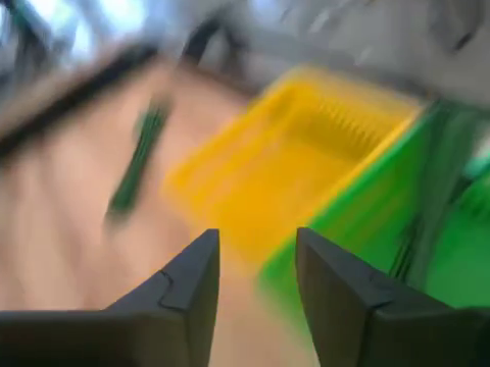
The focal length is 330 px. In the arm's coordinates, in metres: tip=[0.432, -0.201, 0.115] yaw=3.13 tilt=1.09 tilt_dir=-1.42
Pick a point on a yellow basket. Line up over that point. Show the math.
Yellow basket: pixel (273, 169)
Spot straight below the gripper: (308, 344)
Error right in the image ≈ -0.008 m
Error up in the image ≈ 0.142 m
Image right, in the arm's axes = (cos(yaw), sin(yaw)) = (cos(3.13), sin(3.13)) = (-1.000, 0.012)
Image up, in the arm's axes = (-sin(yaw), cos(yaw)) = (-0.012, -1.000)
Move = error right × image right + error up × image up = -0.008 × (-1.000, 0.012) + 0.142 × (-0.012, -1.000) = (0.006, -0.142) m
New position = tip + move = (0.432, -0.201) + (0.006, -0.142) = (0.438, -0.343) m
Distance to move = √(0.006² + (-0.142)²) = 0.142 m
Lined up before moving (within 0.02 m)? 0.142 ≥ 0.02, so no
